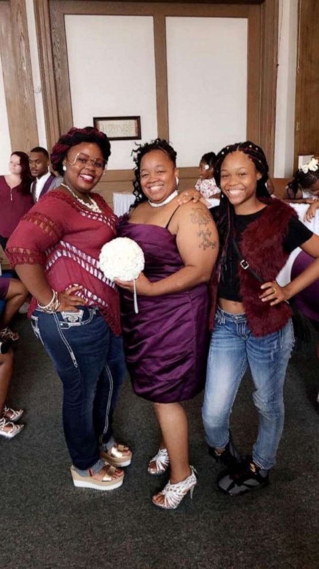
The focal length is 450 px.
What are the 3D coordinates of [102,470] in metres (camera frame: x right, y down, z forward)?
(-0.27, 0.87, 2.12)

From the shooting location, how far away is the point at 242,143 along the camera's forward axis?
5.55 feet

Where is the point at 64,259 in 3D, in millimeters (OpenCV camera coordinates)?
(-359, -94, 1713)

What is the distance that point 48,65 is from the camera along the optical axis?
5.14m

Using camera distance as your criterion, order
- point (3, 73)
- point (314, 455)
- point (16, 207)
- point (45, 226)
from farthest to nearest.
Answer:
point (3, 73)
point (16, 207)
point (314, 455)
point (45, 226)

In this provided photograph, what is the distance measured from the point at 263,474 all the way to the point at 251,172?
1308mm

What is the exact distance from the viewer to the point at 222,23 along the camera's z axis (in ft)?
18.2

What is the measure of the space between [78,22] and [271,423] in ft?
16.8

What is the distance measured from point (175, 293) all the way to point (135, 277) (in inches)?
7.5

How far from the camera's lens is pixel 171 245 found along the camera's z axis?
1669 millimetres

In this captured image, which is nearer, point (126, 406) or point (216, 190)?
point (126, 406)

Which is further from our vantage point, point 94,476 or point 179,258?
point 94,476

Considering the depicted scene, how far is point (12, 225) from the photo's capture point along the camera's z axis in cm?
443

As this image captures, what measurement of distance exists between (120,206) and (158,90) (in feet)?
5.69

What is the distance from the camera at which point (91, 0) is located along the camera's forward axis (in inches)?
204

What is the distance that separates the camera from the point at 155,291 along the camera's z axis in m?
1.66

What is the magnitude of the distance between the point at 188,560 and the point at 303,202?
8.92 feet

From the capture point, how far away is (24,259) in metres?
1.60

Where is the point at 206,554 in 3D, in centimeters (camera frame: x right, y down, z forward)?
(18, 102, 171)

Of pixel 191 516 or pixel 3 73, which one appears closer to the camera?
pixel 191 516

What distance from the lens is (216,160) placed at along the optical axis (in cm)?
178

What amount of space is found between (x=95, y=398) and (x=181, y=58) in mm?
4778

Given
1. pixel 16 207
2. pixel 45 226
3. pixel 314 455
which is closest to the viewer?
pixel 45 226
